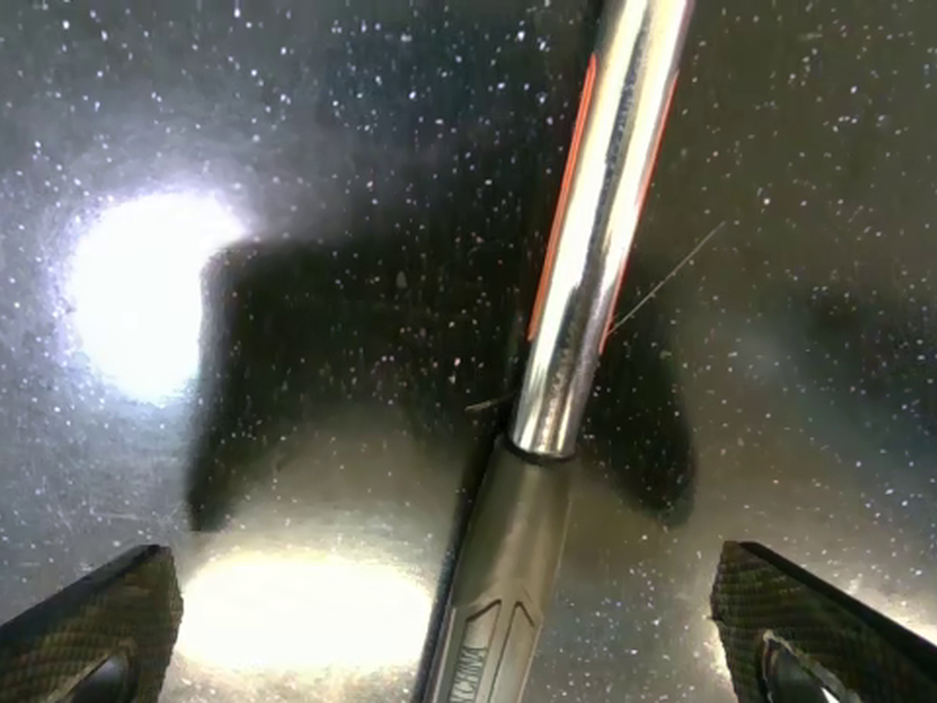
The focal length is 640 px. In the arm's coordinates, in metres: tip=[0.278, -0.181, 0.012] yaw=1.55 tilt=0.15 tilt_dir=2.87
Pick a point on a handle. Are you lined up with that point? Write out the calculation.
Handle: pixel (518, 524)
Where the gripper would land: (449, 553)
Error right in the image ≈ 0.009 m
Error up in the image ≈ 0.010 m
Image right, in the arm's axes = (cos(yaw), sin(yaw)) = (cos(1.55), sin(1.55)) = (0.021, 1.000)
Image up, in the arm's axes = (-sin(yaw), cos(yaw)) = (-1.000, 0.021)
Move = error right × image right + error up × image up = 0.009 × (0.021, 1.000) + 0.010 × (-1.000, 0.021) = (-0.010, 0.009) m
Goal = tip + move = (0.278, -0.181) + (-0.010, 0.009) = (0.268, -0.172) m
Distance to move = √((-0.010)² + 0.009²) = 0.013 m
Lined up (within 0.02 m)? 0.013 < 0.02, so yes
